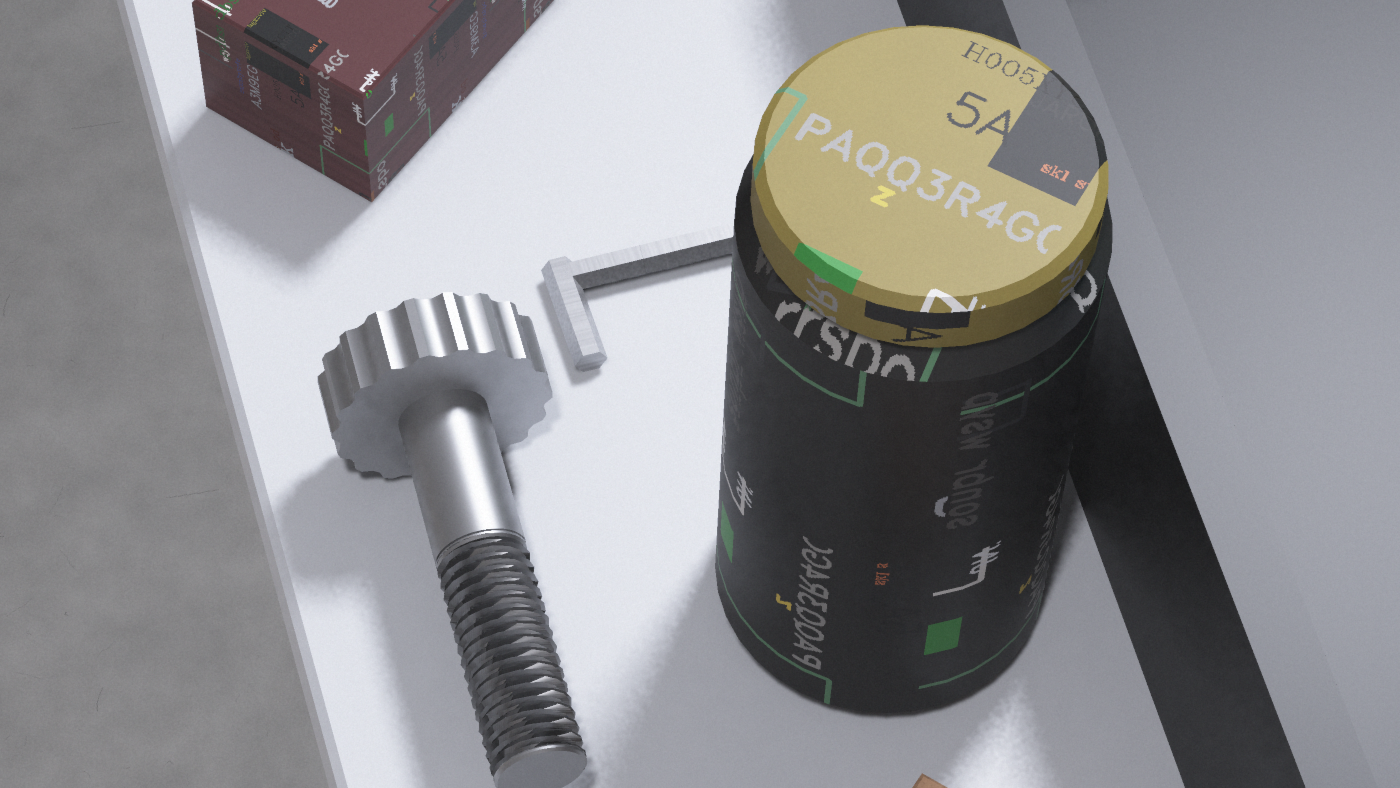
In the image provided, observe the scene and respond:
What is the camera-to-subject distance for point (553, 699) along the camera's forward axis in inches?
29.85

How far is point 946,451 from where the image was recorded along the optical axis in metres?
0.700

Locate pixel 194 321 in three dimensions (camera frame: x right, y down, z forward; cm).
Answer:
(-21.8, -3.1, 162.9)

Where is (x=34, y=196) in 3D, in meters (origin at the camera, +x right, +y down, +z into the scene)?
(-0.294, -0.087, 1.663)

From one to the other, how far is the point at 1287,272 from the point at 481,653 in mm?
214

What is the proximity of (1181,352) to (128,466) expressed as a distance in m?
0.902

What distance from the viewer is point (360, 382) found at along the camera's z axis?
785 mm

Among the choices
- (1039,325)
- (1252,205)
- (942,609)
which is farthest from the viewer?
(1252,205)

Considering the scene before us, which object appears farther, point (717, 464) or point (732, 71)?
point (732, 71)

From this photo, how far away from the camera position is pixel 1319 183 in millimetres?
866

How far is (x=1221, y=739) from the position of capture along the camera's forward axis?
0.750 meters

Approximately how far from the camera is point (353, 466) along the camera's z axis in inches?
32.34

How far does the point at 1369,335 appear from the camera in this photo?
843 mm

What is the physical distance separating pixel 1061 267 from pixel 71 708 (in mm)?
924

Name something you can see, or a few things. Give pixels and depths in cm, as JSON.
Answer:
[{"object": "hex key", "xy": [616, 269], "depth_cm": 84.5}]

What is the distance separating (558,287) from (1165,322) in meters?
0.151

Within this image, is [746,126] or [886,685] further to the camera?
[746,126]

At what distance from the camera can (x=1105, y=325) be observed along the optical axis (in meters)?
0.772
